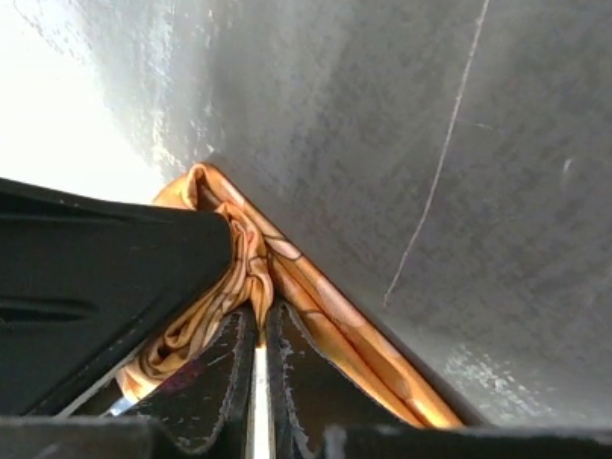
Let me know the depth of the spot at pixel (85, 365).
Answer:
about 10.7 centimetres
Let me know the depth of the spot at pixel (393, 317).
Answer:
about 11.8 centimetres
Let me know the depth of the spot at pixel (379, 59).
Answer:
about 7.9 centimetres
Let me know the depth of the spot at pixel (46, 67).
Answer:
about 17.4 centimetres
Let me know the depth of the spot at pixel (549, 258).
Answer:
about 7.9 centimetres
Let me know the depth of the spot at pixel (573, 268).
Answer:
about 7.7 centimetres
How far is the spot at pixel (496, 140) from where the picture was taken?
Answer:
about 7.3 centimetres
